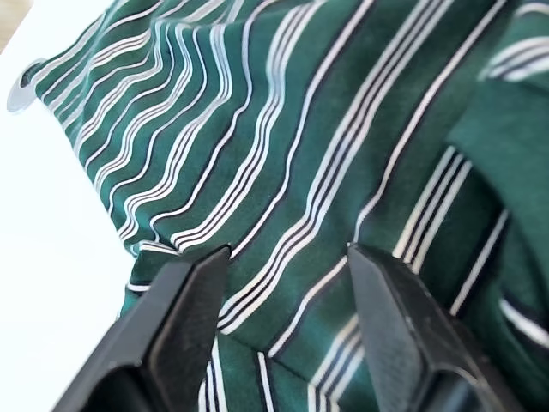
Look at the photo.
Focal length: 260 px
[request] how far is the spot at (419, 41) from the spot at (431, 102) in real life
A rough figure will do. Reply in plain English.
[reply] Between the spot at (431, 102) and the spot at (419, 41), the distance is 2 cm.
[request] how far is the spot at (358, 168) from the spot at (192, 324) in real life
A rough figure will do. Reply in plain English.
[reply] Between the spot at (192, 324) and the spot at (358, 168), the distance is 7 cm.
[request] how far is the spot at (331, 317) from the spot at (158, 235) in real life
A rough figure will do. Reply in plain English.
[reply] Between the spot at (158, 235) and the spot at (331, 317), the distance is 9 cm.
